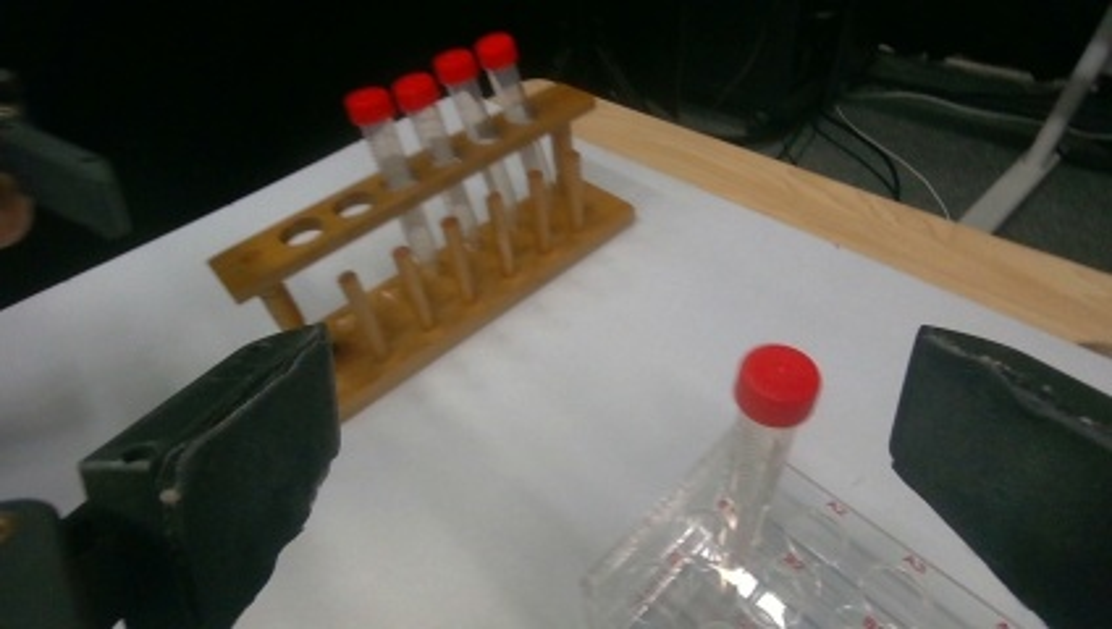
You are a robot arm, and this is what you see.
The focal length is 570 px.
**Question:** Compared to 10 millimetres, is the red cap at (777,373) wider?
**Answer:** yes

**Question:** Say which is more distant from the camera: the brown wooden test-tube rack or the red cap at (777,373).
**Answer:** the brown wooden test-tube rack

